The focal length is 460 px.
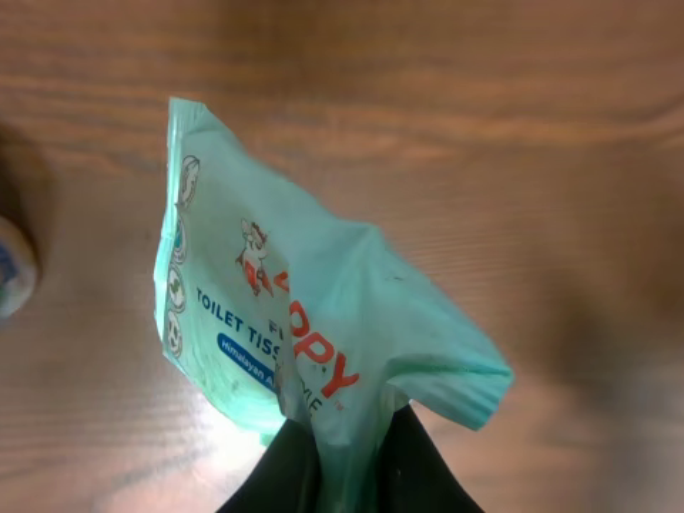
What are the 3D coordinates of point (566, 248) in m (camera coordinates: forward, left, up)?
(0.309, -0.150, 0.005)

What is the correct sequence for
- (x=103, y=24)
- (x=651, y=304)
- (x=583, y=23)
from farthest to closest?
(x=651, y=304) → (x=583, y=23) → (x=103, y=24)

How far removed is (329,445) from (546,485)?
35.3 centimetres

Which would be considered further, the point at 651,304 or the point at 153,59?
the point at 651,304

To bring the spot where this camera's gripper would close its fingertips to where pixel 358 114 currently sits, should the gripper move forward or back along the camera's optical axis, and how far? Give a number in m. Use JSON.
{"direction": "forward", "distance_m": 0.173}

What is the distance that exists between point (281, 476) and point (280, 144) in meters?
0.227

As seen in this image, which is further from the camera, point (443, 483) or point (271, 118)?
point (271, 118)

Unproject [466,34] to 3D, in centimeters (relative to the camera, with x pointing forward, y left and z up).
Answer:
(26.6, -7.2, 12.8)

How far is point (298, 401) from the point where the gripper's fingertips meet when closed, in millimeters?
15

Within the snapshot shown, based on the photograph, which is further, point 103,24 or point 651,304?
point 651,304

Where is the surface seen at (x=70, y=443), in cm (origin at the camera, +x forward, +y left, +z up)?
(29.3, 17.3, -12.0)

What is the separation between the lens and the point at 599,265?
0.316 m

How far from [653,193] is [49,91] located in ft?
1.223

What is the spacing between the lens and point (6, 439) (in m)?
0.286

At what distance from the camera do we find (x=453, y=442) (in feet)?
1.095

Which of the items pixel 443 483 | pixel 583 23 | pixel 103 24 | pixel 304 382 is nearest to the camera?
pixel 443 483

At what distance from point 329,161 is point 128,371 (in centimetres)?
17.9

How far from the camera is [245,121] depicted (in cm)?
26.1

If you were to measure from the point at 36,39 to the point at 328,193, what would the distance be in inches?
6.77

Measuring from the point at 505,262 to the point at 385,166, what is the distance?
10.4 cm

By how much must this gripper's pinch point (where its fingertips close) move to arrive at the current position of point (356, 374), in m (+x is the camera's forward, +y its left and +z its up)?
(-0.015, -0.003, 0.013)

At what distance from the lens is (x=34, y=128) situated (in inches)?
9.71

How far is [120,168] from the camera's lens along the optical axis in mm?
258

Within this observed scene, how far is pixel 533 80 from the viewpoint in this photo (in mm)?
278

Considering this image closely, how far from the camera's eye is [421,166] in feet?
0.923

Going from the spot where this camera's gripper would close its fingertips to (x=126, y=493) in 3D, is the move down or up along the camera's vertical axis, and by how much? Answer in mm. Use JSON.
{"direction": "down", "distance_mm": 125}

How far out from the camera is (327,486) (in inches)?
2.98
